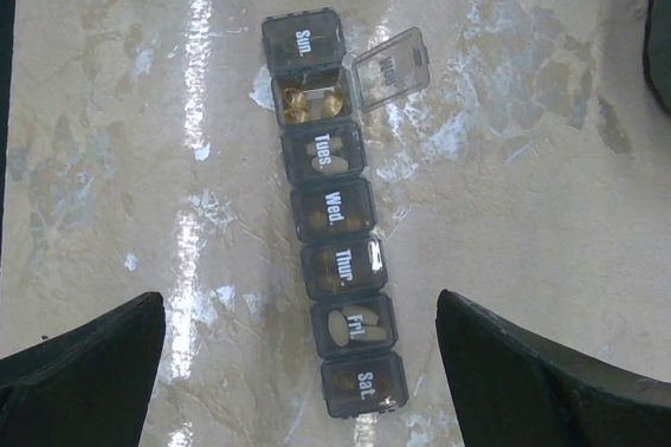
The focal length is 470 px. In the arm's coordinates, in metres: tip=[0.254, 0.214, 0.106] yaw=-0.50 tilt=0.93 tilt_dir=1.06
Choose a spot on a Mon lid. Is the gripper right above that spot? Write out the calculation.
Mon lid: pixel (392, 67)
Spot straight below the gripper: (299, 290)
Error right in the image ≈ 0.049 m
Error up in the image ≈ 0.117 m
Image right, in the arm's axes = (cos(yaw), sin(yaw)) = (cos(-0.50), sin(-0.50)) = (0.878, -0.479)
Image up, in the arm's axes = (-sin(yaw), cos(yaw)) = (0.479, 0.878)
Move = error right × image right + error up × image up = 0.049 × (0.878, -0.479) + 0.117 × (0.479, 0.878) = (0.099, 0.079) m
New position = tip + move = (0.254, 0.214) + (0.099, 0.079) = (0.353, 0.293) m
Length of the move = √(0.099² + 0.079²) = 0.127 m
Lined up (within 0.02 m)? 0.127 ≥ 0.02, so no
